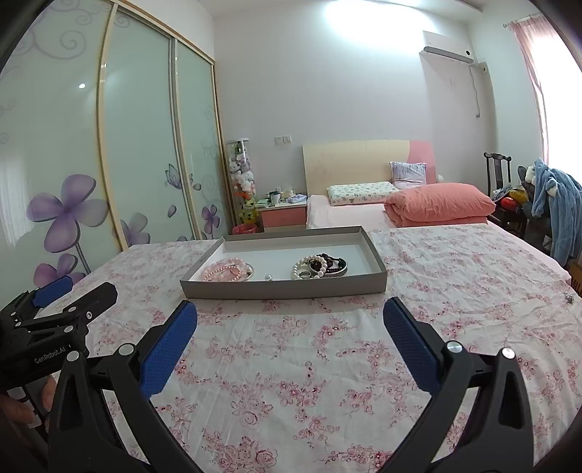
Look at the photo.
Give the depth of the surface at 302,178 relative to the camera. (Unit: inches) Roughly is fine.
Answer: The camera is 96 inches from the surface at 302,178.
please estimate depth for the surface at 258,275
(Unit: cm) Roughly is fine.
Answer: Somewhere near 41 centimetres.
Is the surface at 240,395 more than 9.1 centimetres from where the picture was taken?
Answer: Yes.
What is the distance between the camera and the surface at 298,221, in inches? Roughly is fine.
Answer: That's 88 inches.
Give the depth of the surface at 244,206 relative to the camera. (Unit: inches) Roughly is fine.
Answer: The camera is 93 inches from the surface at 244,206.
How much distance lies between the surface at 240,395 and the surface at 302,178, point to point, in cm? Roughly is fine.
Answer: Straight line: 239 centimetres.
